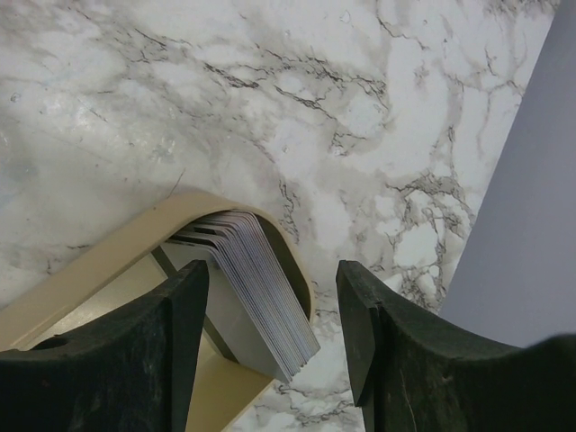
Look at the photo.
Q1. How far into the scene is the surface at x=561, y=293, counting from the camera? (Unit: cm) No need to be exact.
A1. Approx. 32cm

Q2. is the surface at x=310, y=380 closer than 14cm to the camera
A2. No

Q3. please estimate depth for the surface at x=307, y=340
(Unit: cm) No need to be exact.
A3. Approx. 18cm

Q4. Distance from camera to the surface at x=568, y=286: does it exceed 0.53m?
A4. No

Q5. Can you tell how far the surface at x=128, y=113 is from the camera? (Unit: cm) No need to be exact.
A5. Approx. 17cm

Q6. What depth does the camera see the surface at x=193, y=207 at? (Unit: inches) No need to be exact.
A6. Approx. 6in

